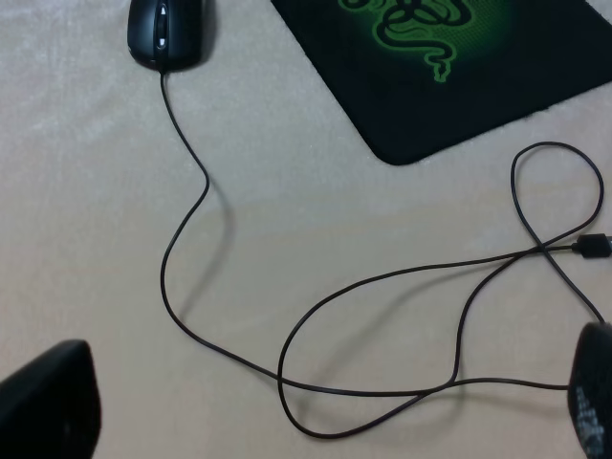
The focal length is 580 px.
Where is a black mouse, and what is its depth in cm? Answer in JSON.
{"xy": [164, 28], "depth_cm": 45.5}
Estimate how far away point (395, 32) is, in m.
0.485
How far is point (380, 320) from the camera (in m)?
0.357
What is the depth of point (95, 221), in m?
0.391
